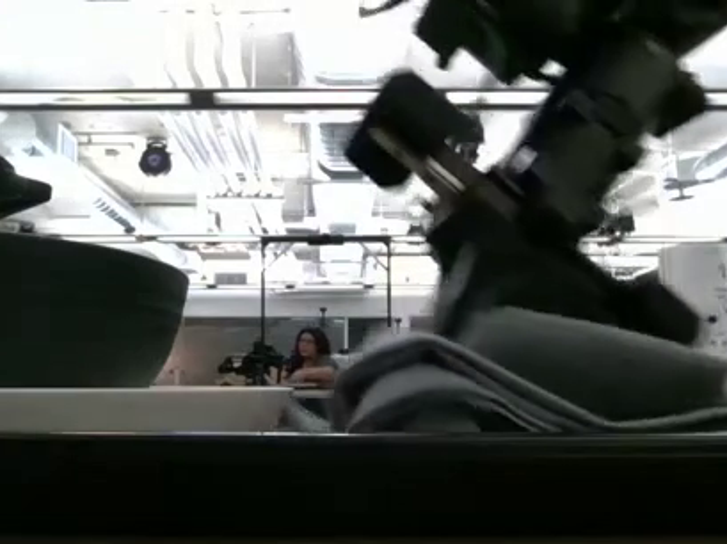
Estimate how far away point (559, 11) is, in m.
0.274
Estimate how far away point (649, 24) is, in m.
0.307
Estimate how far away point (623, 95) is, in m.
0.273
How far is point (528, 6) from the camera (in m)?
0.275
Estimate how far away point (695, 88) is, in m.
0.299
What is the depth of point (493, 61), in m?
0.297
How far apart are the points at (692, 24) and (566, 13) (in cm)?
7.5
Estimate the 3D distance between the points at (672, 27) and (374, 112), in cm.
17.8
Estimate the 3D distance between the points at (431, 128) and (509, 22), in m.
0.086
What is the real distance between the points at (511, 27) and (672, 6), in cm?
8.8
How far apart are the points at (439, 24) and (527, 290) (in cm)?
15.2
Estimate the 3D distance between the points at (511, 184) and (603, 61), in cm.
8.8
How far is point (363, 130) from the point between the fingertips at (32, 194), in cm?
23.1
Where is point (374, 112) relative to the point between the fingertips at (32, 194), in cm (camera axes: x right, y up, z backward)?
21.0, 0.9, 12.1
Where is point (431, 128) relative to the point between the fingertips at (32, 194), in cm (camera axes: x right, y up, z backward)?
23.3, 0.0, 12.8
